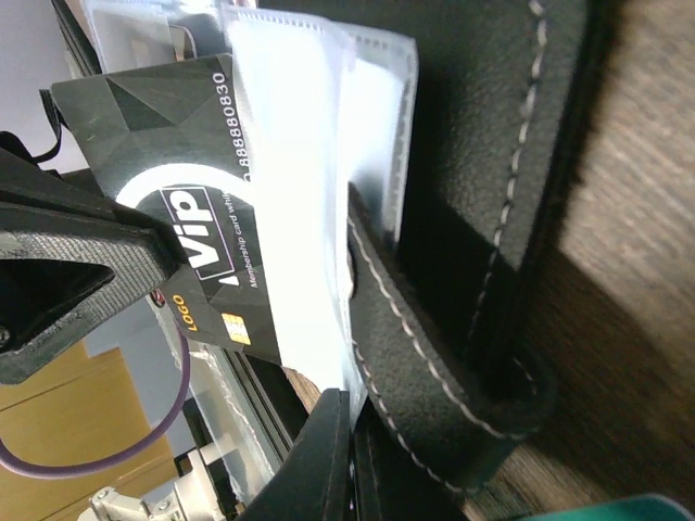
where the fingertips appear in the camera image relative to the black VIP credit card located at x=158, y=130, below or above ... below
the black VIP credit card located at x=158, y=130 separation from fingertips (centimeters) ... 8.1
